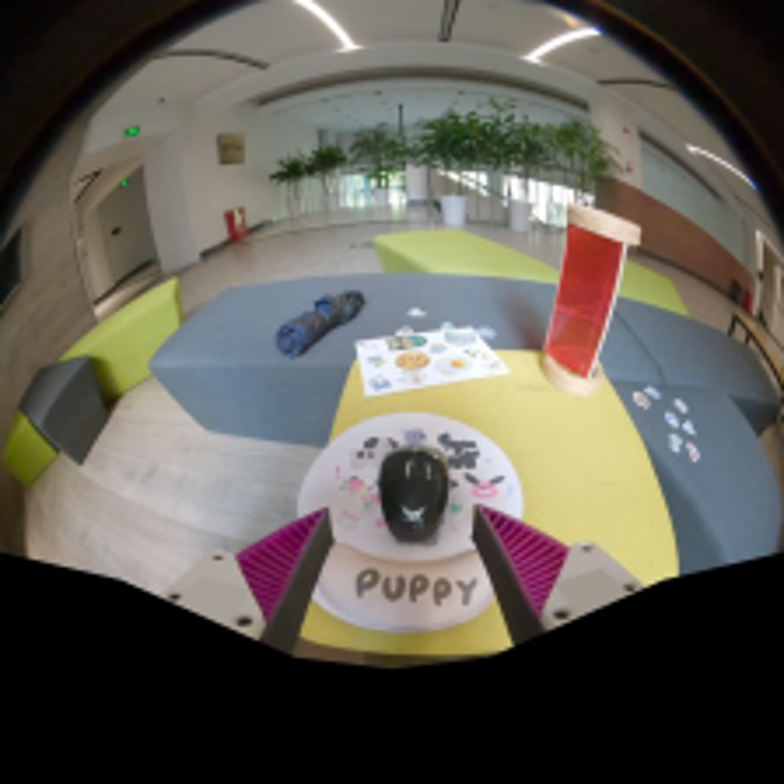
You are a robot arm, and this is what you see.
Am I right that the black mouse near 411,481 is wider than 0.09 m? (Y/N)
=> N
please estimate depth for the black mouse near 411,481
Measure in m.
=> 0.249
